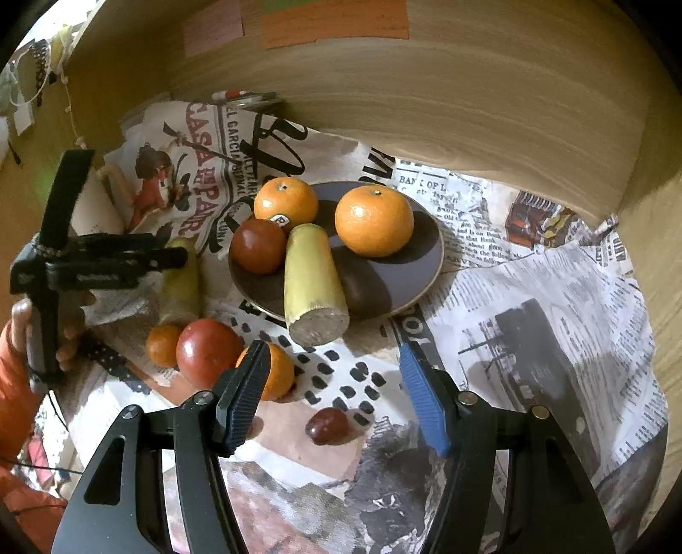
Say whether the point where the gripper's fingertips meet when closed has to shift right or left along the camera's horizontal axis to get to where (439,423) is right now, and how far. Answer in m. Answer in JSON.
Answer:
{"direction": "right", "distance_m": 0.030}

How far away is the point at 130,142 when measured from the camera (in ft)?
0.999

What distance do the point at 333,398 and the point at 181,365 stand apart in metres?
0.101

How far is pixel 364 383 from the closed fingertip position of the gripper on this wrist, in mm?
49

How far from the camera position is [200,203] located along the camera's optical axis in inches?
12.86

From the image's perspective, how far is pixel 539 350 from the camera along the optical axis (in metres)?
0.158

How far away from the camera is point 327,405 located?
153 mm

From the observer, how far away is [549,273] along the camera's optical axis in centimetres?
21.5

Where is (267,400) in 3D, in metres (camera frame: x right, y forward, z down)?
(-0.041, 0.148, 0.073)

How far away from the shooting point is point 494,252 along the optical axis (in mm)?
238

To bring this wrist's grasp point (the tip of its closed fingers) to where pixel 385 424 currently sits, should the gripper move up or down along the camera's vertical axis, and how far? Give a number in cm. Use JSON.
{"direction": "down", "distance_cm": 5.0}

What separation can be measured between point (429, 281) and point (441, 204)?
0.155 metres

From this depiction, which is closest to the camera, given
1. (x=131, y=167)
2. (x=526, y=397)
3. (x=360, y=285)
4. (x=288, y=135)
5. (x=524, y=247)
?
(x=526, y=397)

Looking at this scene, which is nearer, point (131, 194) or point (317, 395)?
point (317, 395)

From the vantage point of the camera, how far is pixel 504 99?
19.3 centimetres

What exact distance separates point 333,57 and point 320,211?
209 millimetres

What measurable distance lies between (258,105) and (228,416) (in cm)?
35.2

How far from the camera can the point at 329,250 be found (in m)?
0.193

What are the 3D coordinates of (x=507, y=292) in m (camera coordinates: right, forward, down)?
(0.153, 0.197, 0.008)

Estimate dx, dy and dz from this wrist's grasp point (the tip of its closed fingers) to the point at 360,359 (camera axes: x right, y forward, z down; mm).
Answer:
(17, 44, 16)

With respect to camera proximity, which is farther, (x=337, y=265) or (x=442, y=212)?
(x=442, y=212)

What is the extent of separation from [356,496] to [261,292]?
6.18 inches

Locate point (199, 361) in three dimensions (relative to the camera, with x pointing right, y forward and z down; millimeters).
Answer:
(-81, 139, 47)

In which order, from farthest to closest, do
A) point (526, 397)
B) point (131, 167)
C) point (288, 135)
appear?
point (131, 167) > point (288, 135) > point (526, 397)

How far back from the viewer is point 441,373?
0.088 m

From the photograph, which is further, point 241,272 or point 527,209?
point 527,209

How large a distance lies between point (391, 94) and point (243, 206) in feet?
0.767
